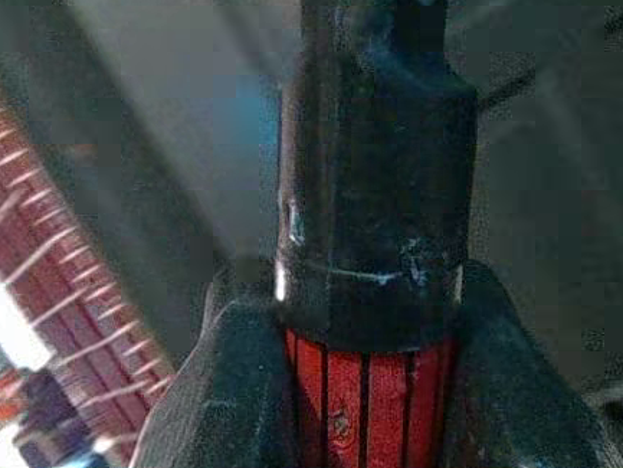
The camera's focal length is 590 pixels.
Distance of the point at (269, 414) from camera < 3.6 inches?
yes

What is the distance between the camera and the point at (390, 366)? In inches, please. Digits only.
3

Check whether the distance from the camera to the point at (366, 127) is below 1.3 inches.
no

